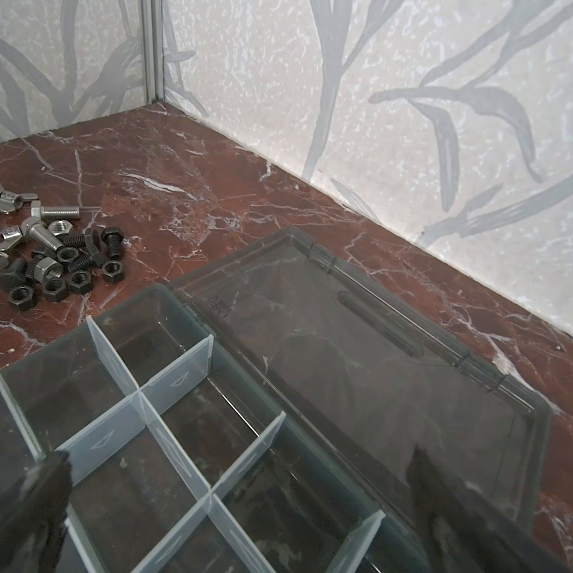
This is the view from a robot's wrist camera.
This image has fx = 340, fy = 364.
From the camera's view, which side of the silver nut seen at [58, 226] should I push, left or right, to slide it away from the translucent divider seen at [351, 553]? right
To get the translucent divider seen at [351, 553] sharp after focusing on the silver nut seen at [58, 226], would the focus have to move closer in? yes
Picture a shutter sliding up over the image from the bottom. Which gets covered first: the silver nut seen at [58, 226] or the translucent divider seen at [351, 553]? the translucent divider
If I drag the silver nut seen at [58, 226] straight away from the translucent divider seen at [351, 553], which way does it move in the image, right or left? left
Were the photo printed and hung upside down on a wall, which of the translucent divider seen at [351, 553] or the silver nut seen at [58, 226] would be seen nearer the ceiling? the translucent divider
